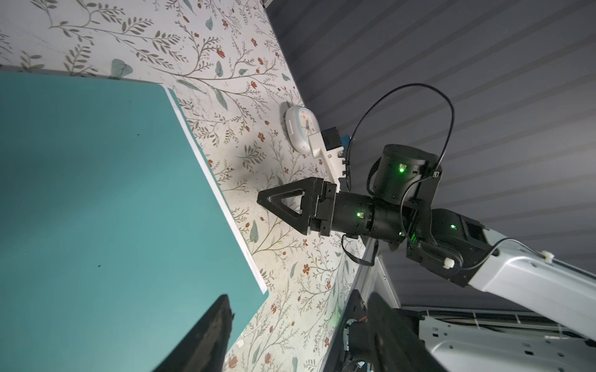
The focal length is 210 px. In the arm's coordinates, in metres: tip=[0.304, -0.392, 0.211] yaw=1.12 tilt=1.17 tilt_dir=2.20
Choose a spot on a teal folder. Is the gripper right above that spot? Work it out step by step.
Teal folder: at (123, 244)
Spot straight below the gripper: (151, 306)
Offset right in the image ≈ -0.039 m
Offset up in the image ≈ 0.049 m
Image right, in the arm's axes = (cos(yaw), sin(yaw)) = (cos(1.12), sin(1.12)) = (0.436, 0.900)
Image up, in the arm's axes = (-sin(yaw), cos(yaw)) = (-0.900, 0.436)
Move = offset right * image right + offset up * image up = -0.039 * (0.436, 0.900) + 0.049 * (-0.900, 0.436) = (-0.061, -0.014) m
New position = tip + move = (0.304, -0.392) + (-0.061, -0.014) = (0.243, -0.406) m
Distance to move = sqrt((-0.061)^2 + (-0.014)^2) = 0.063 m
Lined up (within 0.02 m)? 0.063 >= 0.02, so no
